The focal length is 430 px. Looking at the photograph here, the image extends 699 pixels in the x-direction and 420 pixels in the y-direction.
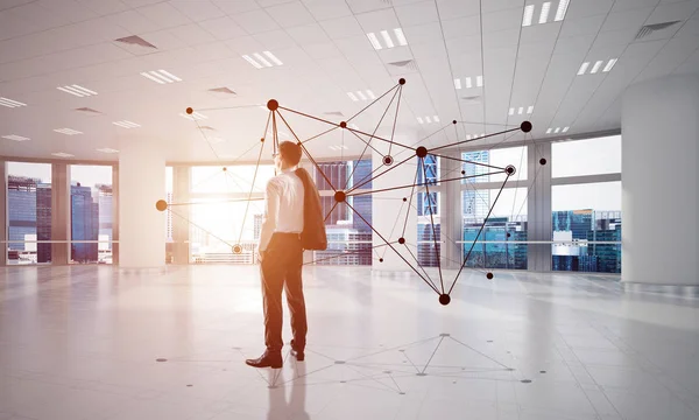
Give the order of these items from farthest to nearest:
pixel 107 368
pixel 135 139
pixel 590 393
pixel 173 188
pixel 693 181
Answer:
pixel 173 188 > pixel 135 139 > pixel 693 181 > pixel 107 368 > pixel 590 393

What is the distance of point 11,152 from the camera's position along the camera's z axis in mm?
12547

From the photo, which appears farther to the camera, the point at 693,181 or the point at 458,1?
the point at 693,181

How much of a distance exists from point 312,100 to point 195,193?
8498 millimetres

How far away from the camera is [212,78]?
6.69 m

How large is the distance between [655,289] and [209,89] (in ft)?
26.9

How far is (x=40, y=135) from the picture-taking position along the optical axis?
10.4 m

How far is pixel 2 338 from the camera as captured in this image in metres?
3.91

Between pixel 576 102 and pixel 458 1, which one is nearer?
pixel 458 1

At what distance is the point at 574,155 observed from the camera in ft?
35.6

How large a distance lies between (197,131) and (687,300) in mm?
9956

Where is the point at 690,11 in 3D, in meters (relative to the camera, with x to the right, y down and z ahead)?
(3.81, -2.22, 4.76)

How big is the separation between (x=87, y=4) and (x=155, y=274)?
7350 millimetres

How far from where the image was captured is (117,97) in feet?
24.9

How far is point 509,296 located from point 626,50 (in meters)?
3.83

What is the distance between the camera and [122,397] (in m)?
2.44

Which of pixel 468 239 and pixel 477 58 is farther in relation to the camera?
pixel 468 239

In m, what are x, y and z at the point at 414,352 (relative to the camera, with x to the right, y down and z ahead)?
(0.51, 1.12, 3.33)

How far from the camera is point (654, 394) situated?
8.14 feet

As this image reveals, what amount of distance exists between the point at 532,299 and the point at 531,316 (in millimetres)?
1544

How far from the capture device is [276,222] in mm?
2814

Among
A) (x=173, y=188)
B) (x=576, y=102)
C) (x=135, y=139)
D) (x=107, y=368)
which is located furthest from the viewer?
(x=173, y=188)

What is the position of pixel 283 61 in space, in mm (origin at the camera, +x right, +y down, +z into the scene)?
(-935, -2109, 6039)
